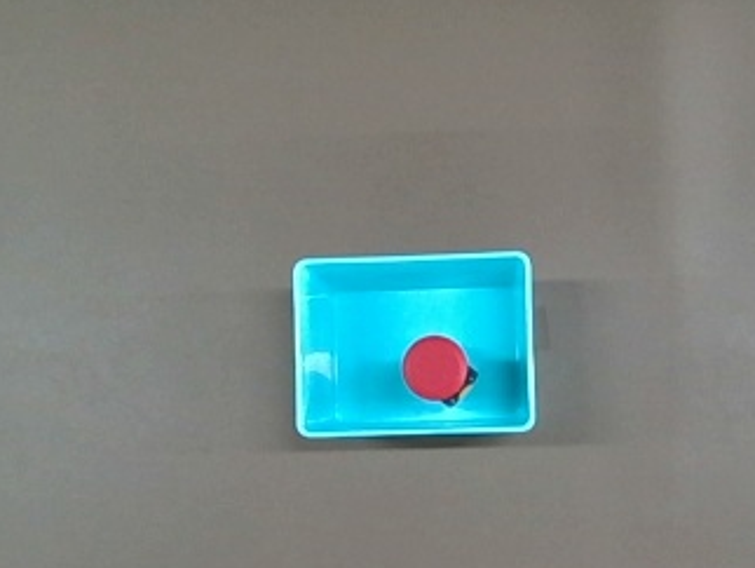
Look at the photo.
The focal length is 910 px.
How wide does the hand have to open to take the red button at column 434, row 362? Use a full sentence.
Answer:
The true width of the red button at column 434, row 362 is 0.037 m.
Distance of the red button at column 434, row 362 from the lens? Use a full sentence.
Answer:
The image puts the red button at column 434, row 362 at a depth of 0.535 m.
